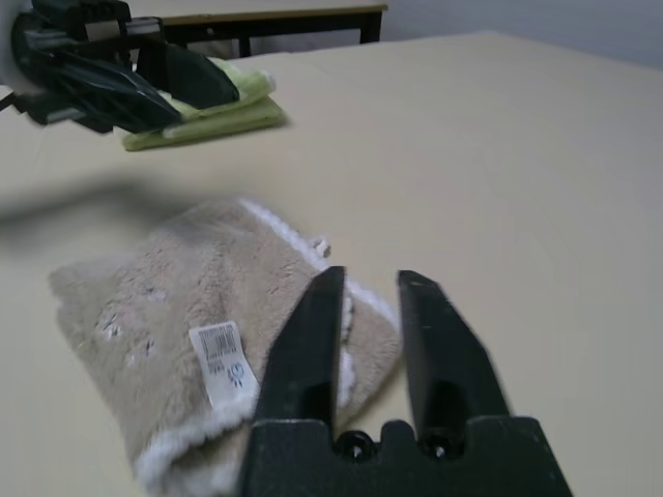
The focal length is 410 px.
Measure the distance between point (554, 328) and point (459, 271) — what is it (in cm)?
6.5

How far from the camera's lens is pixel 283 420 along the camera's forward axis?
0.222 feet

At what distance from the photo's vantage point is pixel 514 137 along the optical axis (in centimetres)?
47.1

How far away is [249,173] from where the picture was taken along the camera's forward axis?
14.94 inches

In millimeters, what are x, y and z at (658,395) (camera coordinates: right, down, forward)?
(167, 72, 202)

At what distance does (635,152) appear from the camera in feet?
1.49

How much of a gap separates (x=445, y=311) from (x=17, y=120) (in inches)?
20.52

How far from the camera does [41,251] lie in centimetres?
27.9

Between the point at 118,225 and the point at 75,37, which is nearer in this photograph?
the point at 75,37

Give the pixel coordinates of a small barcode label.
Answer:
[221, 353]

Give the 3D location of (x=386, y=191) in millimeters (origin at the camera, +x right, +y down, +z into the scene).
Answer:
(55, -52, 359)

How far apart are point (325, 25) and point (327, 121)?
1147mm

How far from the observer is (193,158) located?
1.296 feet

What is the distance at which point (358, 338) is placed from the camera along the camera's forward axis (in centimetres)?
21.3

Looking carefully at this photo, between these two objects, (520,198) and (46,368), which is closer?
(46,368)

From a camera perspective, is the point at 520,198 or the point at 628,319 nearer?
the point at 628,319

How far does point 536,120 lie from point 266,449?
22.58 inches

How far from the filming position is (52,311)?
237 mm
